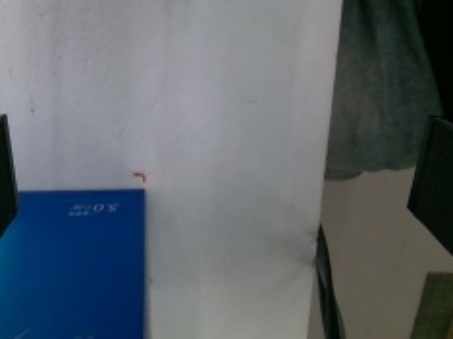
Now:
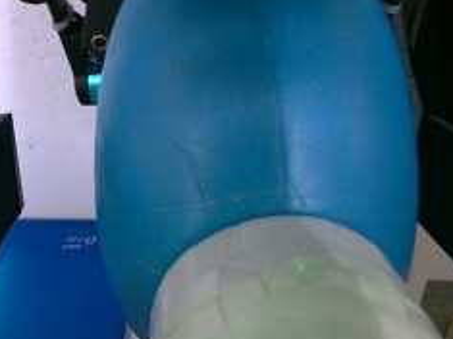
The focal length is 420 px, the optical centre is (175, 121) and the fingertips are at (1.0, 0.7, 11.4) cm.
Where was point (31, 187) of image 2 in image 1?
[31, 158]
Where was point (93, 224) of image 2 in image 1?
[100, 193]
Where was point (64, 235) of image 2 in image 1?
[70, 204]
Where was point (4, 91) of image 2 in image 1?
[3, 51]
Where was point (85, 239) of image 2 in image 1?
[93, 207]
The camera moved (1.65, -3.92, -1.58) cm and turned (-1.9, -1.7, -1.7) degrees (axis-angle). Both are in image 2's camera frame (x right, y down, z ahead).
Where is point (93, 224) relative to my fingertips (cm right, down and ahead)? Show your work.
In image 1: (100, 193)
Lens distortion: small
With the camera's turn undone = (100, 193) rotated by (1.9, 1.7, 1.7) degrees = (111, 176)
Shift in y = 176 - 224 = -48 px
Pixels from centre = 176 - 121 = 55 px
Depth = (focal length · move down - pixels from centre · move ahead) / shift = (420 · (-3.92) - 55 · (-1.58)) / (-48) = (-1646.4 - (-86.9)) / (-48) = -1559.5 / (-48) = 32.5 cm
Right of the camera = (x - centre x) · depth / focal length = (93 - 175) · 32.5 / 420 = -6.3 cm
Down from the camera = (y - centre y) · depth / focal length = (224 - 121) · 32.5 / 420 = 8.0 cm
Offset = (right, down, depth) - fingertips = (-6.3, 8.0, 32.5) - (1.0, 0.7, 11.4) = (-7.3, 7.3, 21.1) cm
Would the fingertips close on that exact spot? no
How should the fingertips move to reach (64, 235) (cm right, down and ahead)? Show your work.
In image 1: (70, 204)
Lens distortion: small
With the camera's turn undone = (70, 204) rotated by (1.9, 1.7, 1.7) degrees = (82, 186)
Shift in y = 186 - 235 = -49 px
Pixels from centre = 186 - 121 = 65 px
Depth = (focal length · move down - pixels from centre · move ahead) / shift = (420 · (-3.92) - 65 · (-1.58)) / (-49) = (-1646.4 - (-102.7)) / (-49) = -1543.7 / (-49) = 31.5 cm
Right of the camera = (x - centre x) · depth / focal length = (64 - 175) · 31.5 / 420 = -8.3 cm
Down from the camera = (y - centre y) · depth / focal length = (235 - 121) · 31.5 / 420 = 8.6 cm
Offset = (right, down, depth) - fingertips = (-8.3, 8.6, 31.5) - (1.0, 0.7, 11.4) = (-9.3, 7.9, 20.1) cm
Would the fingertips close on that exact spot? no
